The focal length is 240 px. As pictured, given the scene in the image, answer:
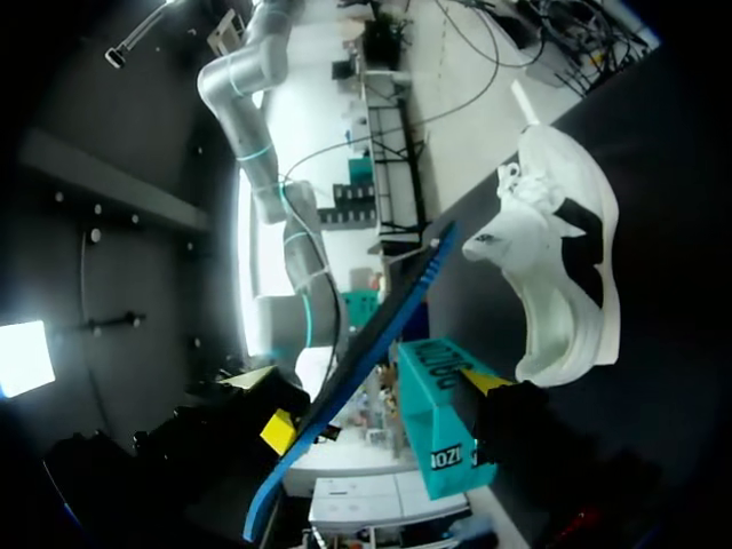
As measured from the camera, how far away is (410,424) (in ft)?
2.24

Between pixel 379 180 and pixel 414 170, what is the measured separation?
0.55 meters

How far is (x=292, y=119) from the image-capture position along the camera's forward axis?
307.3 centimetres

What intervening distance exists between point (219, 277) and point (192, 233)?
727mm

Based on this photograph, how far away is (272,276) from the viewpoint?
3189mm

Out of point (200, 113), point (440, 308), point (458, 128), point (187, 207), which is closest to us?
point (440, 308)

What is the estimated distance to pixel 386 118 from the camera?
316.9cm

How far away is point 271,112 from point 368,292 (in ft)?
10.95

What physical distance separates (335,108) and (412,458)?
5.38 metres

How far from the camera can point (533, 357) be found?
0.20 m

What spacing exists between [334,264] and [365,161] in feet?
4.61

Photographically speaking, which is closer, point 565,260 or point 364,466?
point 565,260

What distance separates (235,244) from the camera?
2835mm

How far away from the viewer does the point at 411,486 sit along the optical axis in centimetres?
224.0

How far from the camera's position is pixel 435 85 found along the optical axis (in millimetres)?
1984

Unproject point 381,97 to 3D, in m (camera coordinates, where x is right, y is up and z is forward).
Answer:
(0.232, 2.928, 3.059)

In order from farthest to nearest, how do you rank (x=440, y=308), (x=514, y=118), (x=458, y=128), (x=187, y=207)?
1. (x=187, y=207)
2. (x=458, y=128)
3. (x=514, y=118)
4. (x=440, y=308)

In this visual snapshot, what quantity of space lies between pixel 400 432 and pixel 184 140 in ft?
16.60

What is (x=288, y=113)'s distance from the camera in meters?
3.07

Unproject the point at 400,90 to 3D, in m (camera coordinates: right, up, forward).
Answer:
(0.551, 3.084, 3.013)

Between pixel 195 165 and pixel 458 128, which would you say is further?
pixel 195 165

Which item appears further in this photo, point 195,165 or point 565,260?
point 195,165

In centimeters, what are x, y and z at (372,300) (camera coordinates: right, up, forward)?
(6.4, -23.5, 288.9)
